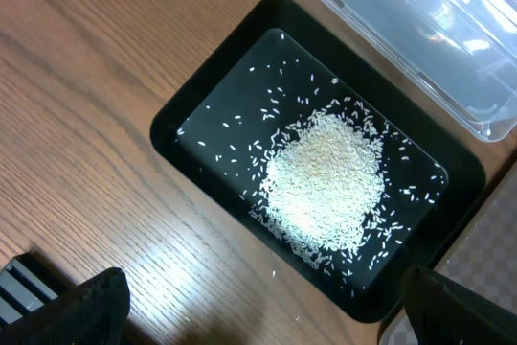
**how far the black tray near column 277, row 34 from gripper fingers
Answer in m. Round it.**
0.29

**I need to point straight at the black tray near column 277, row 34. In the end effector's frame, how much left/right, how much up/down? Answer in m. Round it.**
0.01 right, then 0.06 up

